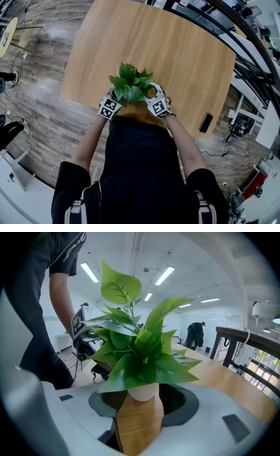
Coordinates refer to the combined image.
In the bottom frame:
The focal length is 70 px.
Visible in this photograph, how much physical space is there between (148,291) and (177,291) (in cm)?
184.7

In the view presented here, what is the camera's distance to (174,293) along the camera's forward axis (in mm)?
3388

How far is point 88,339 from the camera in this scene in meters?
0.14

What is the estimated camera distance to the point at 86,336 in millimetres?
139

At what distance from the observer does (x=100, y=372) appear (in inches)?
6.49

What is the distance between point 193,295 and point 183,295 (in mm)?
652

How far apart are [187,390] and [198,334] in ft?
6.58

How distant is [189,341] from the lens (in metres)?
1.60

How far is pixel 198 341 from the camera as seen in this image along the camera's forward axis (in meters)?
1.49

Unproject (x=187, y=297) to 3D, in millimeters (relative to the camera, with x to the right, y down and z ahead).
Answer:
(3149, -3351, 3420)

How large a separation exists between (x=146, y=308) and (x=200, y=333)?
4.28m

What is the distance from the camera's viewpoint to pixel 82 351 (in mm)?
154

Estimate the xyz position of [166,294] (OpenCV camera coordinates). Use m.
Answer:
(1.663, -3.509, 3.681)

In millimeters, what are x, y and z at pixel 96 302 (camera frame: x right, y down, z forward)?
(-3469, -3293, 3926)

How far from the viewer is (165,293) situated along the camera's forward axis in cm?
364.9

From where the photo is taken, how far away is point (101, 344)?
170 mm
